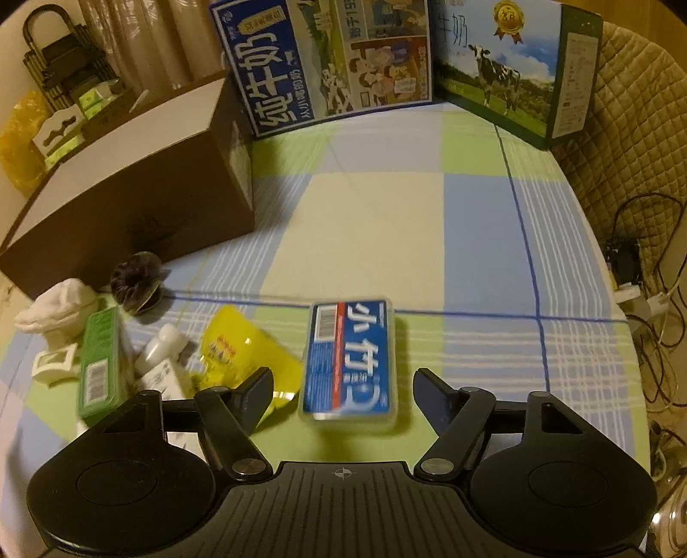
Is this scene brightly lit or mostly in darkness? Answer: Brightly lit
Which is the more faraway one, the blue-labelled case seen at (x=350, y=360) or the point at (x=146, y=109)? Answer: The point at (x=146, y=109)
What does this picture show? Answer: A black gripper reaches toward a small blue-labelled container on a checked tablecloth, with cartons, a brown box and assorted small items around it.
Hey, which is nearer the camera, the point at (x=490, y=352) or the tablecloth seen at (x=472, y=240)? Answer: The point at (x=490, y=352)
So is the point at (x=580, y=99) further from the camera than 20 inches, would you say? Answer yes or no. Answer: No
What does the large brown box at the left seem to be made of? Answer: Cardboard
